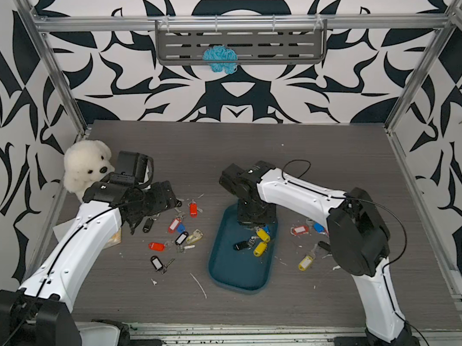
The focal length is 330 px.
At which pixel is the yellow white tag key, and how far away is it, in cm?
(306, 262), 89.7 cm
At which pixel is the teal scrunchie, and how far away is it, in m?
(216, 53), 0.923 m
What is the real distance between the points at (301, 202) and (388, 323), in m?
0.293
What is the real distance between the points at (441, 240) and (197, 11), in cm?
100.3
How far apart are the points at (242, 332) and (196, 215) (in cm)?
34.0
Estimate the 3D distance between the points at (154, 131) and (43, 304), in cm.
85.9
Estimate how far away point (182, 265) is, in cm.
89.4
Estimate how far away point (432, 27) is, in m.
0.958
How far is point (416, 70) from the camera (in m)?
1.072
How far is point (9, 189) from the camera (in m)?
0.862
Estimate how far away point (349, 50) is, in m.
1.035
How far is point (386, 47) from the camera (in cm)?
103.1
